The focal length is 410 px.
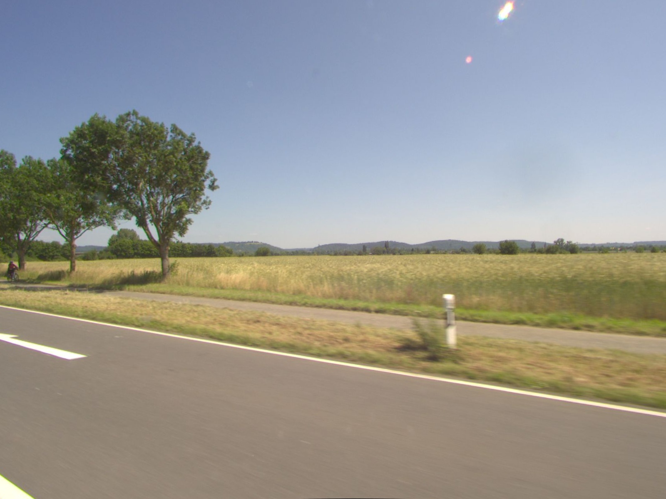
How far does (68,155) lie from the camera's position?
76.6 feet

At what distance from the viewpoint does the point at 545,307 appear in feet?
38.2

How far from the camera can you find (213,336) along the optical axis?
831cm

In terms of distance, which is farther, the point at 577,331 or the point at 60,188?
the point at 60,188

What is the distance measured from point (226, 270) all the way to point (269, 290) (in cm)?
698

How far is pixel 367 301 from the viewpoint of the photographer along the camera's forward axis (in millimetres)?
15050

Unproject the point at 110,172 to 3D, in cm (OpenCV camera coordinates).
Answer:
(-1296, -433, 2466)

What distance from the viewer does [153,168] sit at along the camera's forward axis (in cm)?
2455

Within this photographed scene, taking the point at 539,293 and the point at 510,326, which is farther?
the point at 539,293

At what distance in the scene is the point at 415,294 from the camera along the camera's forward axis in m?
14.5

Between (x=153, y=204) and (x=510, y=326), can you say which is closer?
(x=510, y=326)

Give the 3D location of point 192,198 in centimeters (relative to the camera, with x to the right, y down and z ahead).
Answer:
(-805, -283, 2403)

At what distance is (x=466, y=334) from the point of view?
8920 mm

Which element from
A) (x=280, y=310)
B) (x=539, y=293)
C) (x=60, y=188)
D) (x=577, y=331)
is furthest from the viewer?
(x=60, y=188)

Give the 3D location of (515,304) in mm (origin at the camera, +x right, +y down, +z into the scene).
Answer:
(5618, 1618, 12246)

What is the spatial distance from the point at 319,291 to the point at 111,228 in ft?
88.0

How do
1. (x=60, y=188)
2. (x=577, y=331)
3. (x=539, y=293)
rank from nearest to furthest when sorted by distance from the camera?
(x=577, y=331), (x=539, y=293), (x=60, y=188)

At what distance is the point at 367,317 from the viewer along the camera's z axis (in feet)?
39.0

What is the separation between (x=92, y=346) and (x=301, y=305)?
26.7ft

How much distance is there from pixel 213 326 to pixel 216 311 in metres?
3.16

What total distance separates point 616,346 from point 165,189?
71.4ft

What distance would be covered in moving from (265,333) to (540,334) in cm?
610

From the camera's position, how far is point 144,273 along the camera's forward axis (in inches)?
1089
